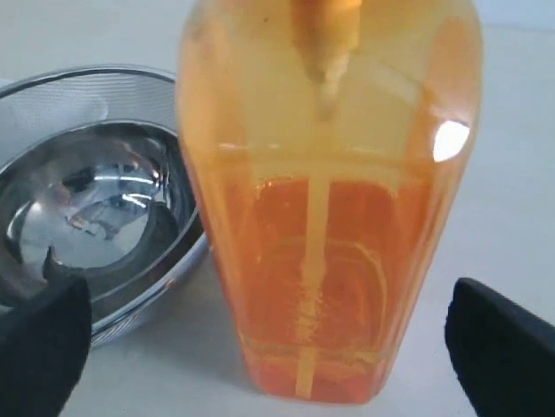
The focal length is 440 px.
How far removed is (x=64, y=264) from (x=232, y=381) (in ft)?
0.398

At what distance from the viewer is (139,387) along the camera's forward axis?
10.22 inches

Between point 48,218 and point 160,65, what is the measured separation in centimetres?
23.6

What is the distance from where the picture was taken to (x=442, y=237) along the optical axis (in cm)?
30.4

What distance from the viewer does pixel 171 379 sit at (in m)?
0.261

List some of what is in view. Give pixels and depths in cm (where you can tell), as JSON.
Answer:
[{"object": "strainer", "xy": [144, 306], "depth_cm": 20.4}, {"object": "orange soap bottle", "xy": [330, 217]}]

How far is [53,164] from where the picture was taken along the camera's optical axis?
28.1 centimetres

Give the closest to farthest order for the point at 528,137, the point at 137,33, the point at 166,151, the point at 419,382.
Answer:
1. the point at 419,382
2. the point at 166,151
3. the point at 528,137
4. the point at 137,33

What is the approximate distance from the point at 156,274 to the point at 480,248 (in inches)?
8.32

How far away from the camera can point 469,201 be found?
1.053 ft

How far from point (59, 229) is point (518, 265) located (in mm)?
294

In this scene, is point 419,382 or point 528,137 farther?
point 528,137

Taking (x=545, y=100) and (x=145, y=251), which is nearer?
(x=145, y=251)

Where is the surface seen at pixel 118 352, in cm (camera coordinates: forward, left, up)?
(27.3, 9.6, -8.7)

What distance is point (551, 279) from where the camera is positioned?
281mm

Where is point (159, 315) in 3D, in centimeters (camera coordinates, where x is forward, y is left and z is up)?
(28.6, 7.5, -6.9)

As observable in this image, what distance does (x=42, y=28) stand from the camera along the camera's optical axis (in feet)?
1.702

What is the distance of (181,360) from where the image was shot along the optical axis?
267 mm
